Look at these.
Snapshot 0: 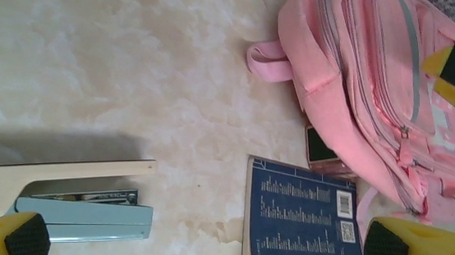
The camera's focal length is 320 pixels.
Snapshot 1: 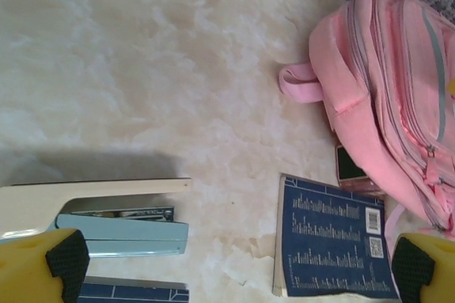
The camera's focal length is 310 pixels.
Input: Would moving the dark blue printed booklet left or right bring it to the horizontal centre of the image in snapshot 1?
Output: left
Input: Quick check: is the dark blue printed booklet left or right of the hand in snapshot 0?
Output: right
